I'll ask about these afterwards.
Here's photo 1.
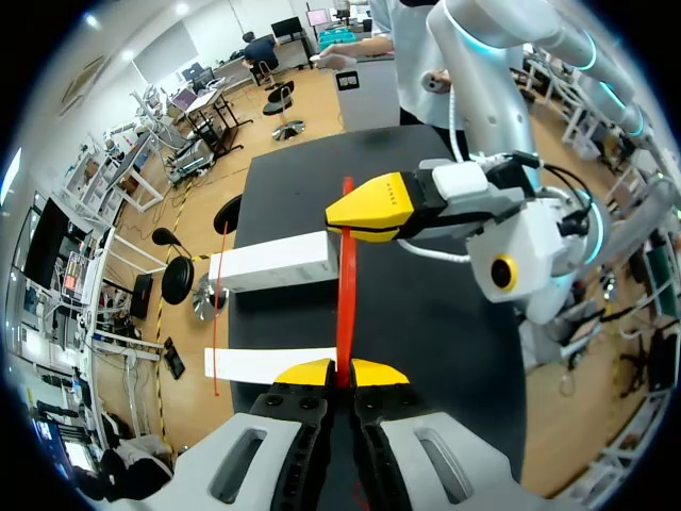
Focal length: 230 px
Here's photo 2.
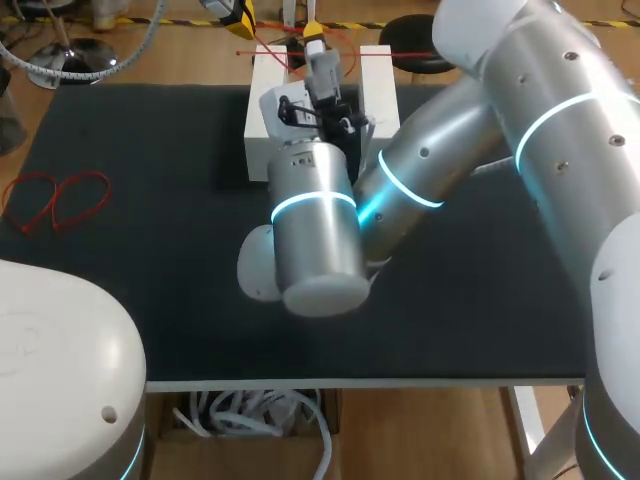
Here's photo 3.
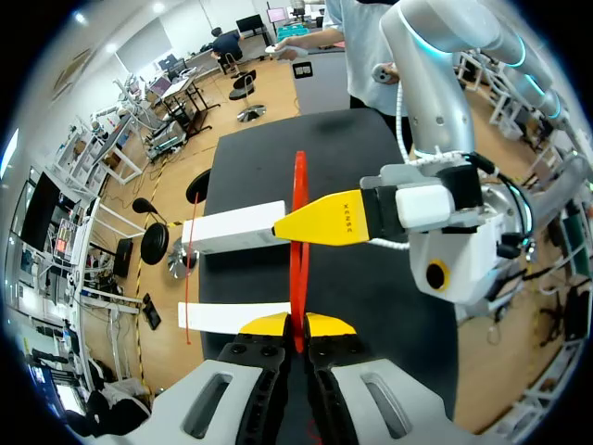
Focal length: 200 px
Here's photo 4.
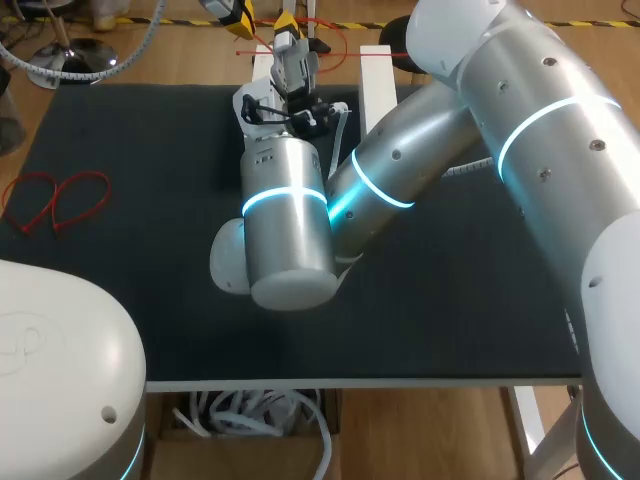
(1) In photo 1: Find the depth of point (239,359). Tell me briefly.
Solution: About 35.6 centimeters from the camera.
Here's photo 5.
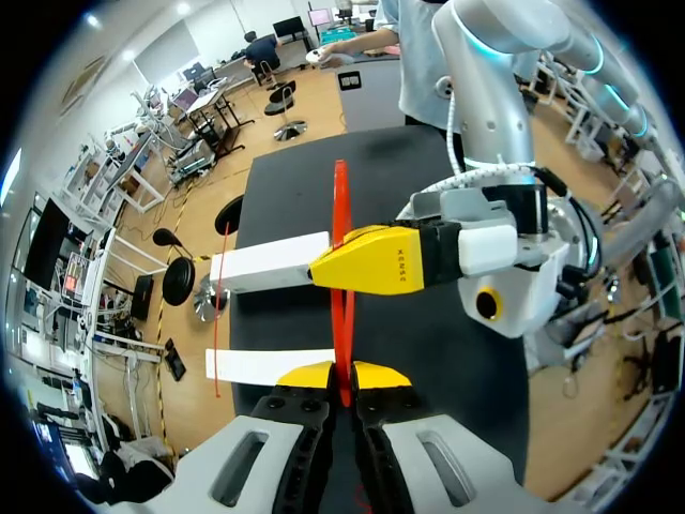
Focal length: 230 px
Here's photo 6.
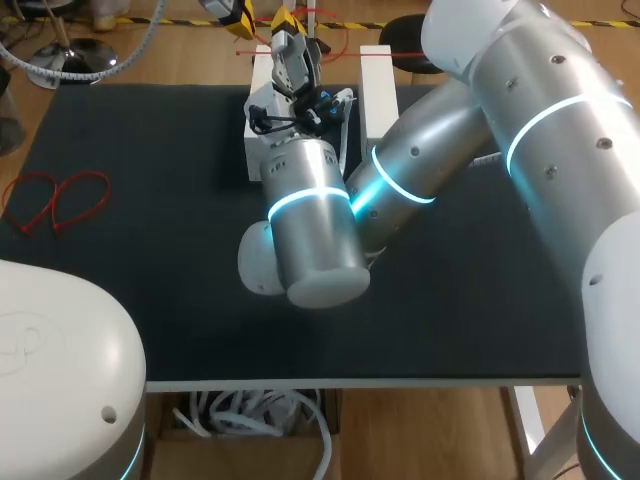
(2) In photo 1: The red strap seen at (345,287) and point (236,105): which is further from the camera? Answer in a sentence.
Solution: Point (236,105) is farther.
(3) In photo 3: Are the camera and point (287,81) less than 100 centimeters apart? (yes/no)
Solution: No
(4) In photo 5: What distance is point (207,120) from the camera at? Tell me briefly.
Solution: 190.3 centimeters, roughly.
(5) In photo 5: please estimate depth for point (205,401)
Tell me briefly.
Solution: Close to 115.6 centimeters.
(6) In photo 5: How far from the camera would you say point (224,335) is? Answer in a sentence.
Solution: It's roughly 132.3 centimeters from the lens.
